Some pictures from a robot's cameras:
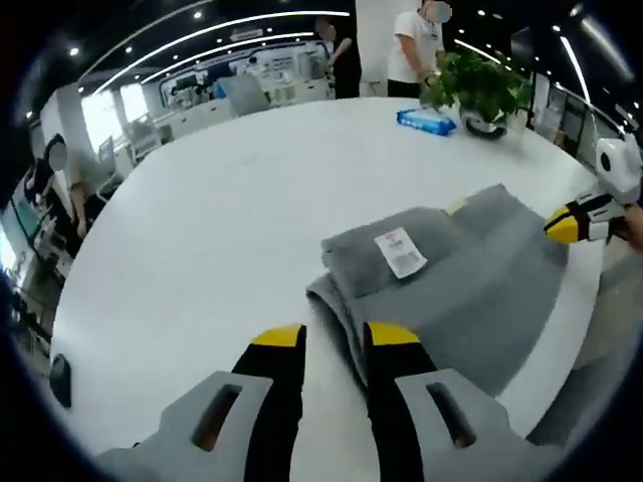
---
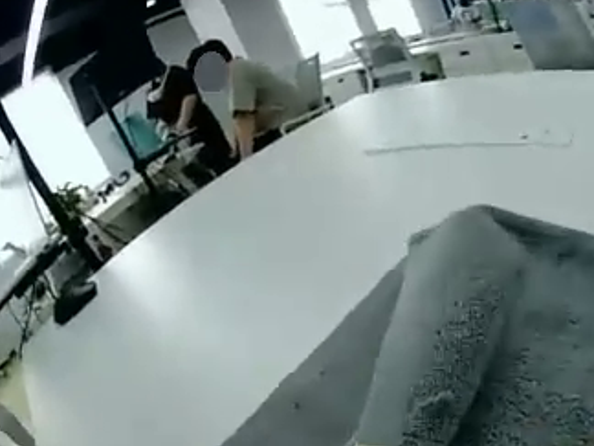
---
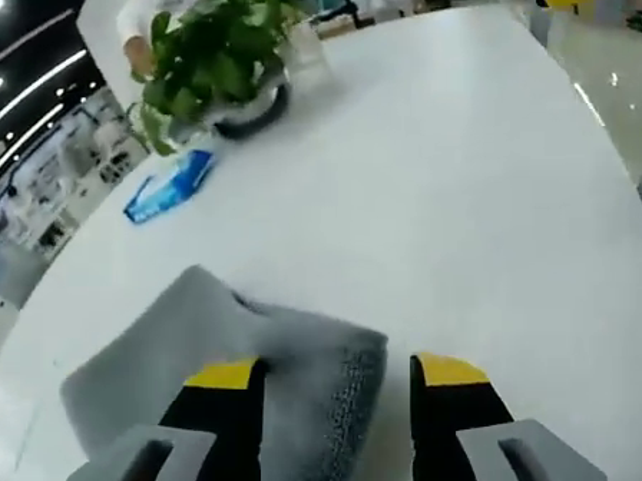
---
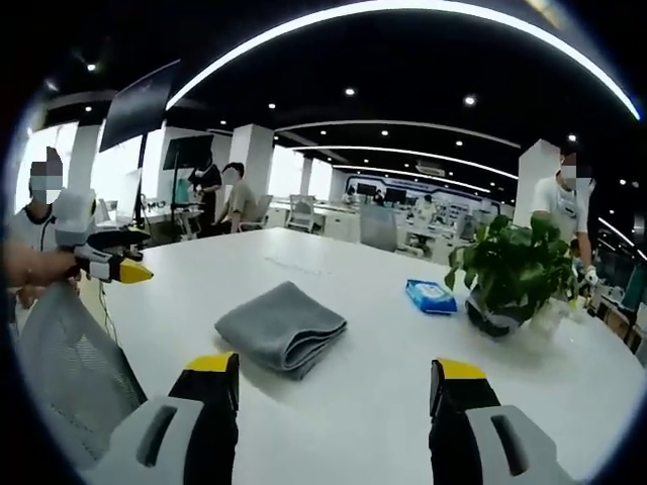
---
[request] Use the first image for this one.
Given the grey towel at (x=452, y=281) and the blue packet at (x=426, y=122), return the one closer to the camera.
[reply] the grey towel
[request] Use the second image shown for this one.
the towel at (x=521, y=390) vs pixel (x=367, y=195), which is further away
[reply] pixel (x=367, y=195)
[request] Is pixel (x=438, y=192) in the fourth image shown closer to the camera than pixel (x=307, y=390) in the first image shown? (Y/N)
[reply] N
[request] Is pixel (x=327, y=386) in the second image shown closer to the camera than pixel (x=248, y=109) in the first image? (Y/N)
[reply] Y
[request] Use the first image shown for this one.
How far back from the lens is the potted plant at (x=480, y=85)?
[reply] ~15.1 in
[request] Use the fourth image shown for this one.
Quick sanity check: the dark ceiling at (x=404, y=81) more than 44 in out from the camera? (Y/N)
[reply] Y
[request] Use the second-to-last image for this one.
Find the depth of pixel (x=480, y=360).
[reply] ~5.0 in
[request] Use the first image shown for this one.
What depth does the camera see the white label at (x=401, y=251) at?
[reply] ~7.0 in
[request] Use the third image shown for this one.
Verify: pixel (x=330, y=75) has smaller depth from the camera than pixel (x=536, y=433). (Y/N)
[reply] N
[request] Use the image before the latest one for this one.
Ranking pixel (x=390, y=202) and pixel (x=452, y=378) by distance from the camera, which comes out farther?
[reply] pixel (x=390, y=202)
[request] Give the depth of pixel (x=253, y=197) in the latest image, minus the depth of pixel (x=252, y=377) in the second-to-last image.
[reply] 82.4 in
